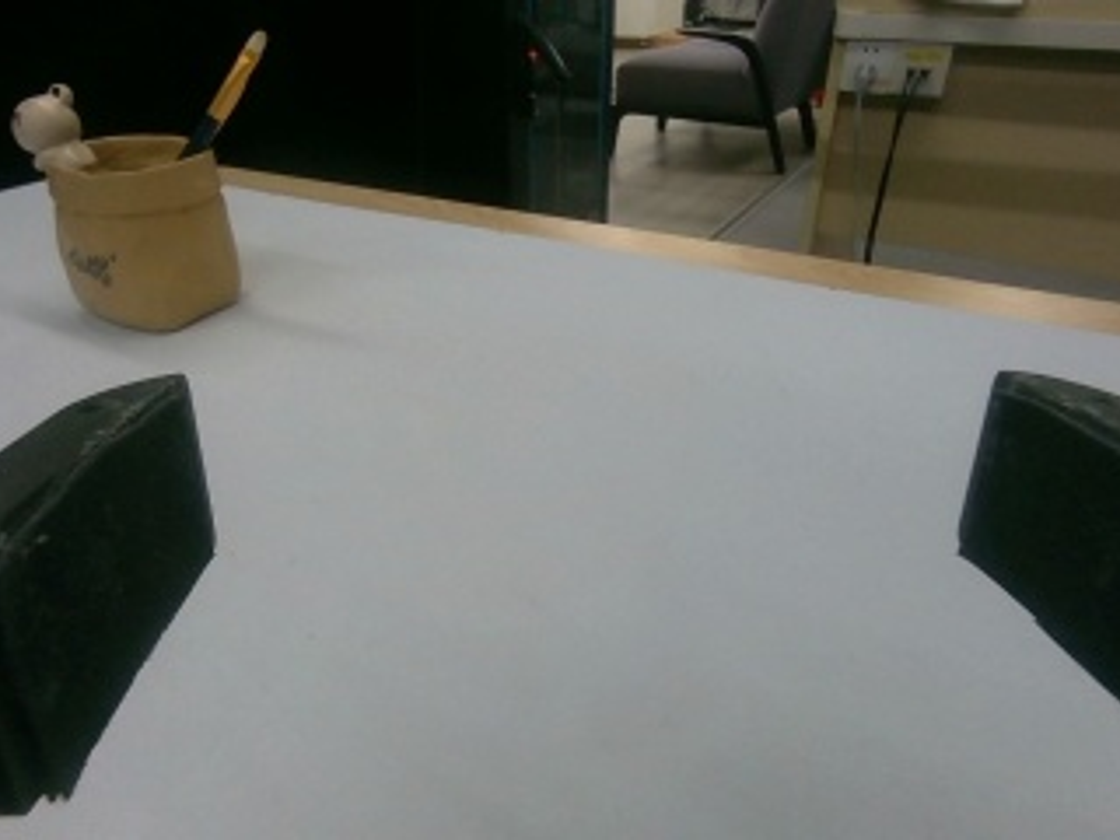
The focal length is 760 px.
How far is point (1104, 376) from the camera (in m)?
0.310
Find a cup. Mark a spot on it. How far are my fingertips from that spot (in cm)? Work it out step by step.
Where the fingertips would meet: at (591, 464), depth: about 11.2 cm
Cup: at (148, 253), depth: about 34.5 cm
Ahead = object depth - fingertip depth = 34.5 - 11.2 = 23.3 cm
Right of the fingertips: about -18.3 cm
Down from the fingertips: about -8.2 cm
Total distance = sqrt(ahead^2 + right^2 + down^2) = sqrt(23.3^2 + (-18.3)^2 + (-8.2)^2) = 30.7 cm
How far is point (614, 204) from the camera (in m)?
2.934
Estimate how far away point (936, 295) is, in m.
0.429
